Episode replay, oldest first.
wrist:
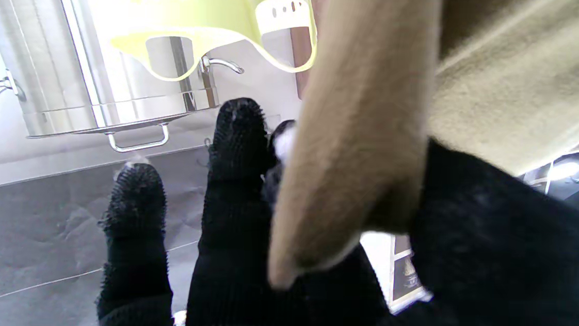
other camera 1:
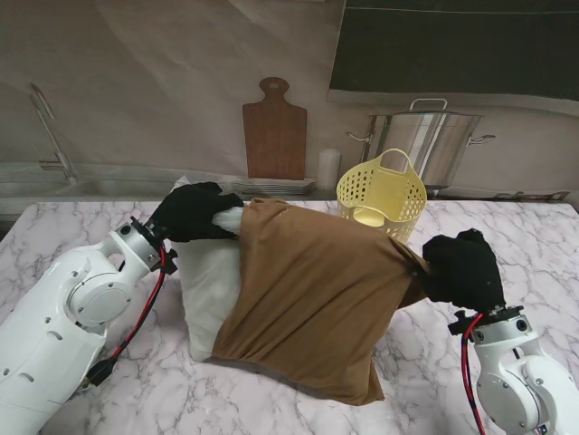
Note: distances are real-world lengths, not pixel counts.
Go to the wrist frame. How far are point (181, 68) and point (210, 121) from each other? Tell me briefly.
Best guess: 99 millimetres.
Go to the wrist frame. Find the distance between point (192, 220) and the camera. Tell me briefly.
Roughly 515 millimetres.
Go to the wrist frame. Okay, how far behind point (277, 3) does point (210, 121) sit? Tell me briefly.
267 millimetres behind.
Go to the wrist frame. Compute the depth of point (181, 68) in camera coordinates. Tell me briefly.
456 millimetres, roughly.
